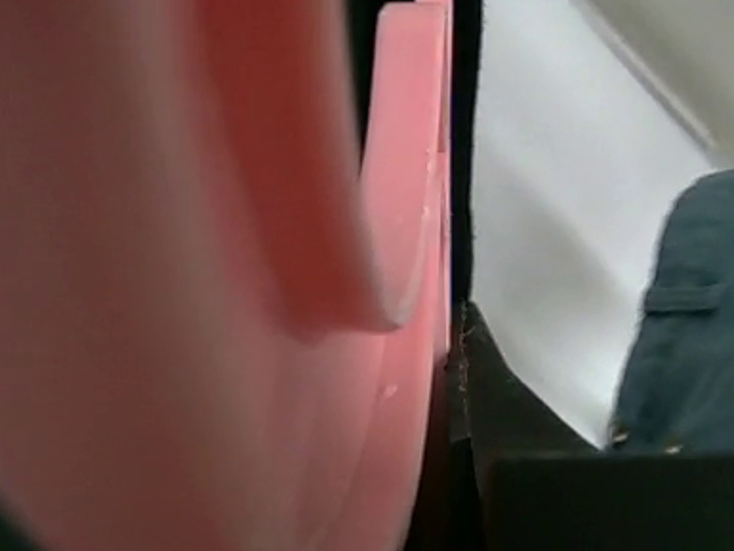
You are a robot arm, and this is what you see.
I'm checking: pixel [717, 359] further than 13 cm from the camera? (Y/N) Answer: Y
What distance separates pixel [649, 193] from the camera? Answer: Around 65.1 cm.
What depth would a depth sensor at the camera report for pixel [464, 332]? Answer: Around 12.3 cm.
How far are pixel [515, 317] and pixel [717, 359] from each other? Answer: ~30.1 cm
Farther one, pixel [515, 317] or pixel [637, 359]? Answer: Looks like pixel [515, 317].
